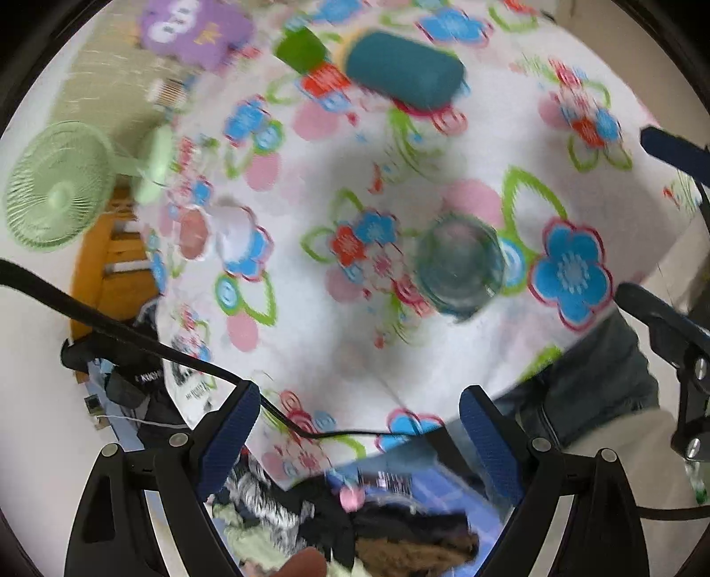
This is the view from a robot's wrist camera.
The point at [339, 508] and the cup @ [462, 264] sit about 723 millimetres from each other.
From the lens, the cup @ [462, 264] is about 148 millimetres away.
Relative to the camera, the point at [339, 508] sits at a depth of 591 millimetres.
